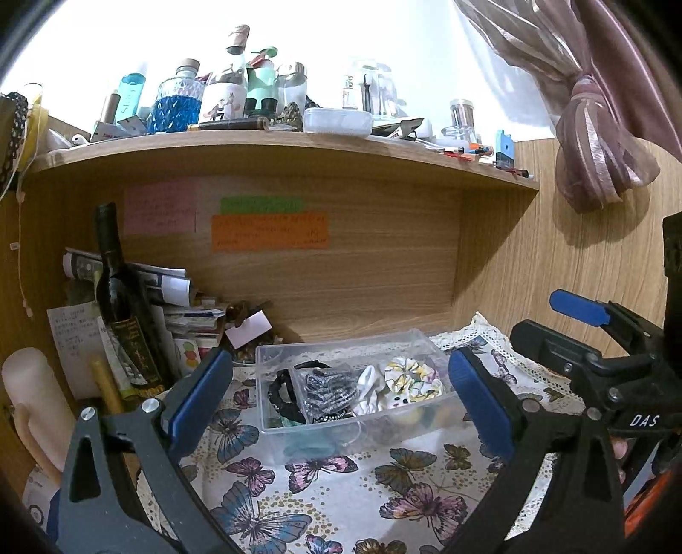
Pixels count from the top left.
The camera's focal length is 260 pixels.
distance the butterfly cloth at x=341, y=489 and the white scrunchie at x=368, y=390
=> ~4.9 inches
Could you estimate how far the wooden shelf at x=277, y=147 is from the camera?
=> Roughly 8.7 inches from the viewpoint.
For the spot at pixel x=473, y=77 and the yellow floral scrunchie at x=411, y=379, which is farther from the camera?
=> The more distant is the spot at pixel x=473, y=77.
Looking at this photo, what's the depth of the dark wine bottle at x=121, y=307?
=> Its depth is about 8.6 inches.
